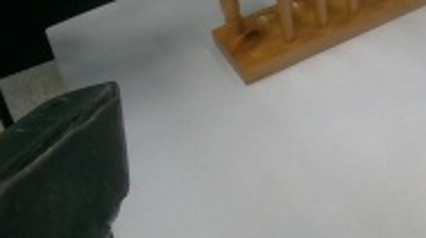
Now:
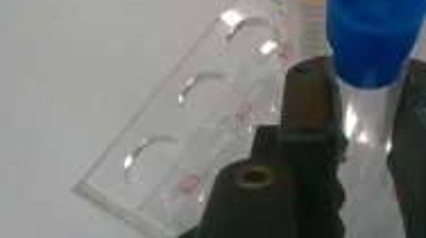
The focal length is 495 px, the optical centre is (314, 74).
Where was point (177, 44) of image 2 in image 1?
out of view
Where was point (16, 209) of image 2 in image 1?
out of view
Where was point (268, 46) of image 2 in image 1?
out of view
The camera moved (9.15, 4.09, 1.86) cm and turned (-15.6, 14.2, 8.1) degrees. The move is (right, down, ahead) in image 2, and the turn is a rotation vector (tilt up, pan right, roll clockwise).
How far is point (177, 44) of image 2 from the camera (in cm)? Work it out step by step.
Match in image 1: out of view, so can't triangulate
Estimated depth ≈ 24.3 cm
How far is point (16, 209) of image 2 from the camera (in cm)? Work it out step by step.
Match in image 1: out of view, so can't triangulate
Estimated depth ≈ 19.8 cm
